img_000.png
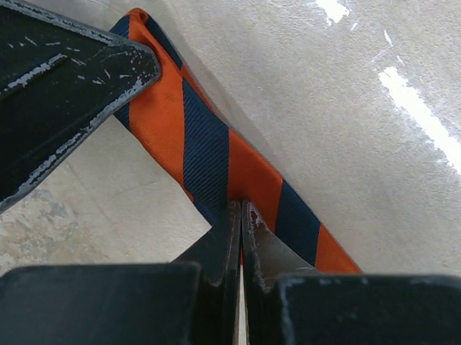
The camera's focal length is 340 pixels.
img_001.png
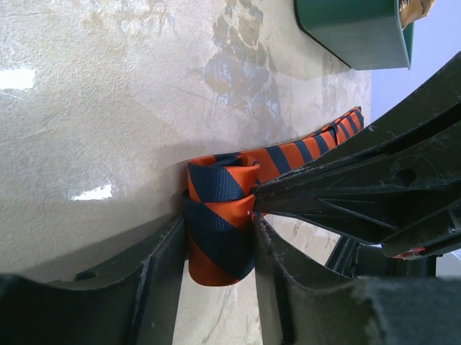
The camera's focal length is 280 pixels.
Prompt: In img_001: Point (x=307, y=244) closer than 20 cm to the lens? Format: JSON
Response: {"estimate": false}

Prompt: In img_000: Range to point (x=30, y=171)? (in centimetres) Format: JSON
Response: {"estimate_cm": 10}

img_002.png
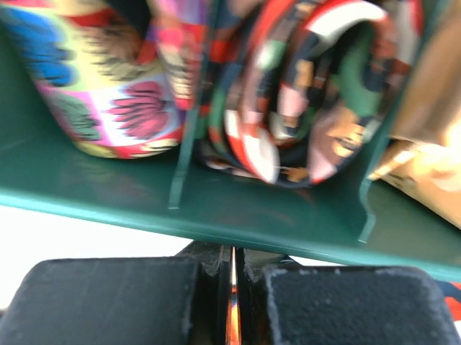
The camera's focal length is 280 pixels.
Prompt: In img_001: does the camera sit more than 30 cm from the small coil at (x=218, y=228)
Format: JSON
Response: {"estimate": false}

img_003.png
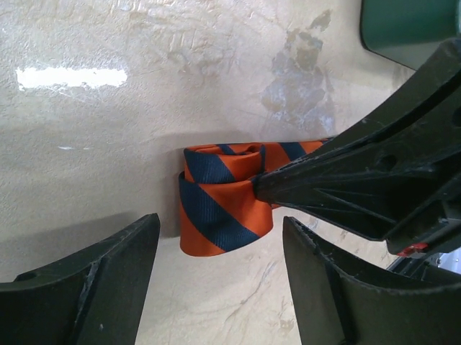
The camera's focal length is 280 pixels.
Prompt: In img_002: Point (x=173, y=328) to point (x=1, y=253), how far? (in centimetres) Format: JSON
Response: {"estimate_cm": 21}

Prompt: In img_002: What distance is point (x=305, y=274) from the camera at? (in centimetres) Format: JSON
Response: {"estimate_cm": 3}

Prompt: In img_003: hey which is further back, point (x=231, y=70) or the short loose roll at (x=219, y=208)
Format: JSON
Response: {"estimate": "point (x=231, y=70)"}

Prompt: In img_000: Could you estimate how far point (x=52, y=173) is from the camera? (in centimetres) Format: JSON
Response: {"estimate_cm": 19}

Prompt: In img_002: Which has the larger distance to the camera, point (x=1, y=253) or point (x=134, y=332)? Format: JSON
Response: {"estimate": "point (x=1, y=253)"}

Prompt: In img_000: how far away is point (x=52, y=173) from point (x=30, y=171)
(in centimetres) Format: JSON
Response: {"estimate_cm": 10}

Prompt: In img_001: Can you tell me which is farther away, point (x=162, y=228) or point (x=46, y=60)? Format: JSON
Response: {"estimate": "point (x=162, y=228)"}

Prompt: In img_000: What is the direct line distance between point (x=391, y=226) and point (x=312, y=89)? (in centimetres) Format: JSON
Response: {"estimate_cm": 7}

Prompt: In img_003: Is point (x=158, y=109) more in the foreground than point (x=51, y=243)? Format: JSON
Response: {"estimate": false}

